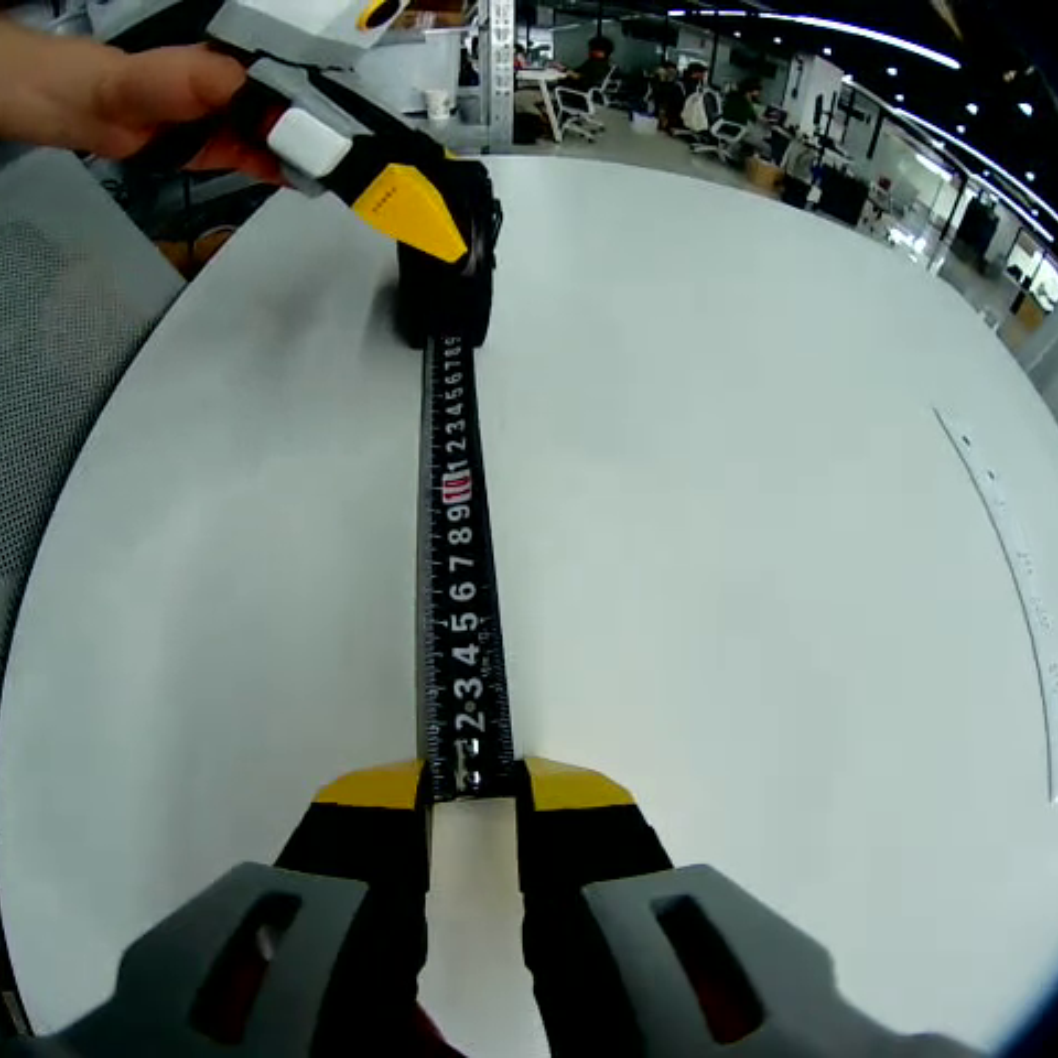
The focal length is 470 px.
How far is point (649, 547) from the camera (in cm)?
16.3
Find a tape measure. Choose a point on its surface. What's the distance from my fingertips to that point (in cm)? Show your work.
Where the fingertips would meet: pixel (475, 754), depth ~ 12.5 cm
Tape measure: pixel (470, 754), depth ~ 11.4 cm
Ahead = object depth - fingertip depth = 11.4 - 12.5 = -1.1 cm
Right of the fingertips ~ -0.2 cm
Down from the fingertips ~ -0.6 cm
Distance = sqrt(ahead**2 + right**2 + down**2) = sqrt((-1.1)**2 + (-0.2)**2 + (-0.6)**2) = 1.3 cm
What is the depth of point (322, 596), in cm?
15.7
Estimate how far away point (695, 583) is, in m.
0.155
